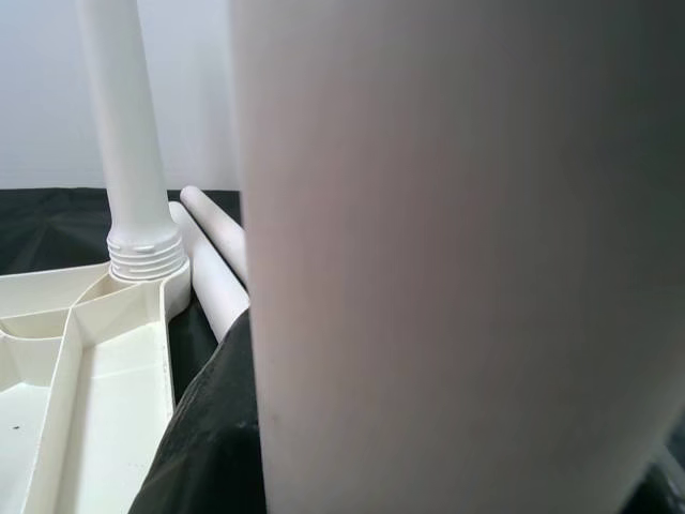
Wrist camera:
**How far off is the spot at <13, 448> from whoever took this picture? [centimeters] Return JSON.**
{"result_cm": 24.4}

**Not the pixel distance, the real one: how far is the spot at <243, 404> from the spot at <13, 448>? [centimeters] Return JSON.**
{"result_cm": 26.1}

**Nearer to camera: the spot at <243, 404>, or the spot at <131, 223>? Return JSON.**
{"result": "spot at <243, 404>"}

